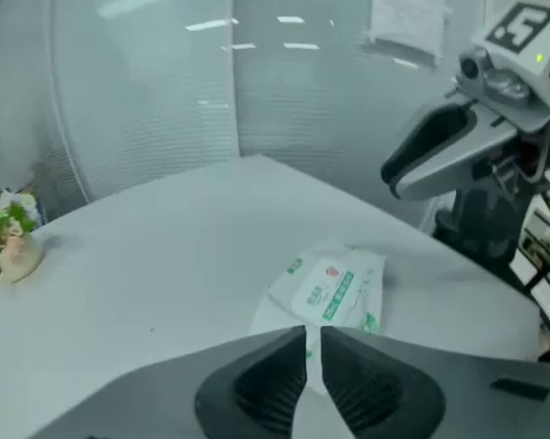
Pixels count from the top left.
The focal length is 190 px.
> Which is the more faraway one, the pack or the point at (253, 261)? Answer in a sentence. Write can't see it for anything that's not in the picture.
Between the pack and the point at (253, 261), the one lying at greater depth is the point at (253, 261).
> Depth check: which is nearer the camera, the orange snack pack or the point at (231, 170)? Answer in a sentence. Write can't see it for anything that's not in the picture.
can't see it
> What's the z-distance of the point at (397, 277) from the camera? Answer in a sentence.
Along the camera's viewing axis, the point at (397, 277) is 0.256 meters out.
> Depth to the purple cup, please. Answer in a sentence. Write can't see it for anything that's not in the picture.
can't see it
